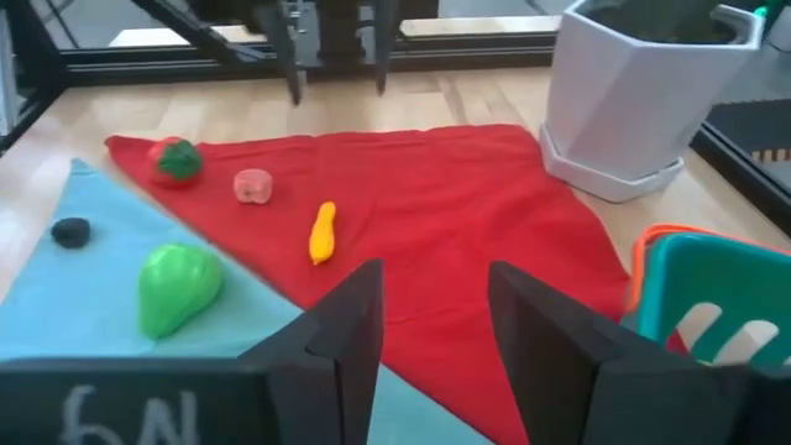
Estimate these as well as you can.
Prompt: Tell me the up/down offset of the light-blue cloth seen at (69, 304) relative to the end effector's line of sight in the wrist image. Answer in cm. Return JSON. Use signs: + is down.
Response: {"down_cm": 9.8}

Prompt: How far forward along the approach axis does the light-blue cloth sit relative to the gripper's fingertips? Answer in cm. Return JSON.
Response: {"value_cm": 14.4}

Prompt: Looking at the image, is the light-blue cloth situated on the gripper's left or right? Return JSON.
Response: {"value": "left"}

